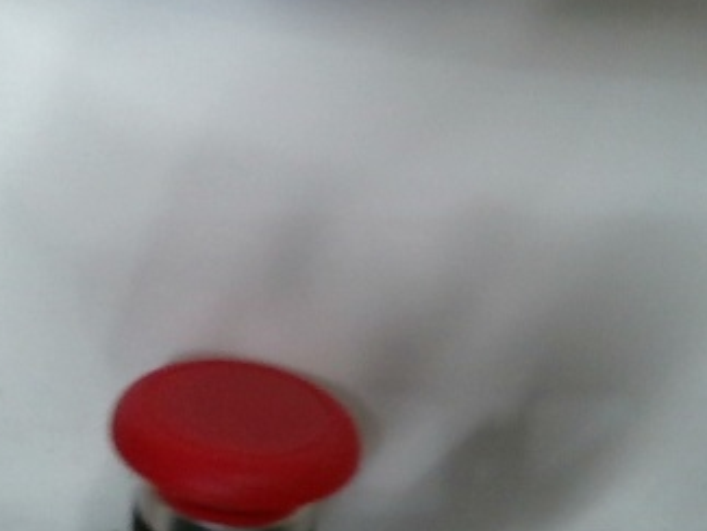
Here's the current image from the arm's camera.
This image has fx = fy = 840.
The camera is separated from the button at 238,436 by 129 mm.
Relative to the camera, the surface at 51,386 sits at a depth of 153 mm.
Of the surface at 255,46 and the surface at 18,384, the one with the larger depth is the surface at 18,384.
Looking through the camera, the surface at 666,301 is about 146 mm away.
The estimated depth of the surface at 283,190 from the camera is 140 mm.
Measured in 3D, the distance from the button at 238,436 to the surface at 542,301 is 57 mm.
